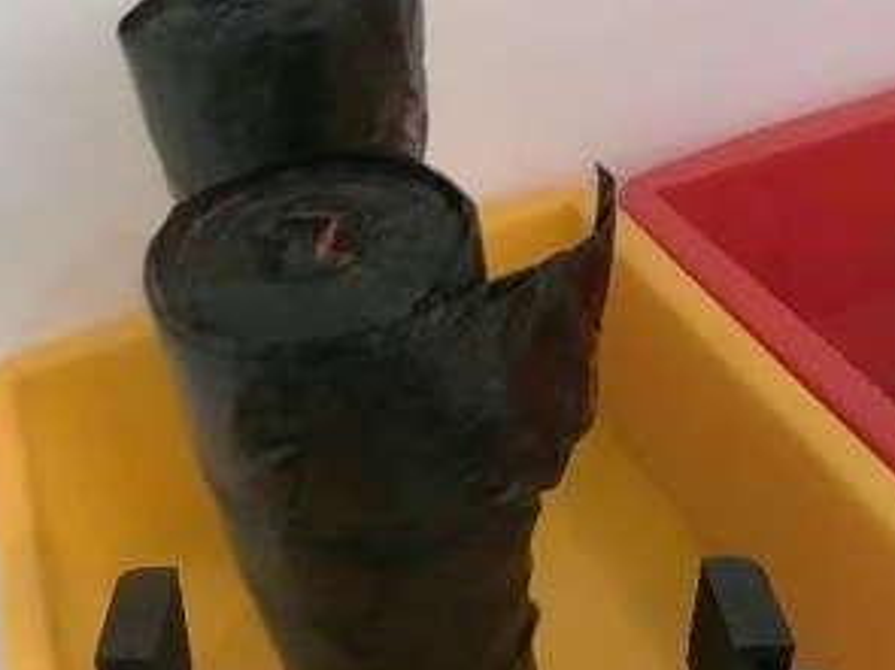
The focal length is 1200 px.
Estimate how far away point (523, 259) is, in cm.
34.9
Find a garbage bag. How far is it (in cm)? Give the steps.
Pixel: (265, 59)
Edge pixels: (138, 91), (422, 43)
Size in pixels = sqrt((422 - 138)**2 + (91 - 43)**2) = 288 px
Physical size ~ 5.7 cm
Depth = focal length * physical size / size in pixels = 1200 * 5.7 / 288 = 23.8 cm
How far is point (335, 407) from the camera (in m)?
0.148
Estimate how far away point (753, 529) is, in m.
0.295
